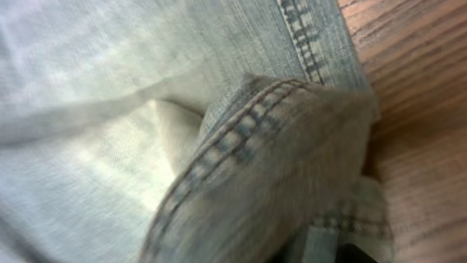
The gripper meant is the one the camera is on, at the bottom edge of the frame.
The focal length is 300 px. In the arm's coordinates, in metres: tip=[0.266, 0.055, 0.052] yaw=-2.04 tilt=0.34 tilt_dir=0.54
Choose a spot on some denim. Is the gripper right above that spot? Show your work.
Denim: at (105, 61)
Going straight down, the gripper lands at: (295, 190)
Error right in the picture ~ -0.107 m
Error up in the picture ~ 0.062 m
Picture right, in the arm's axes = (cos(yaw), sin(yaw)) = (cos(-2.04), sin(-2.04)) = (-0.452, -0.892)
Picture up, in the arm's axes = (-sin(yaw), cos(yaw)) = (0.892, -0.452)
Move = error right * picture right + error up * picture up = -0.107 * (-0.452, -0.892) + 0.062 * (0.892, -0.452) = (0.104, 0.067) m
Target = tip + move = (0.266, 0.055) + (0.104, 0.067) = (0.370, 0.122) m
Length of the move = sqrt(0.104**2 + 0.067**2) = 0.124 m
Lined up (within 0.02 m)? 0.124 >= 0.02, so no
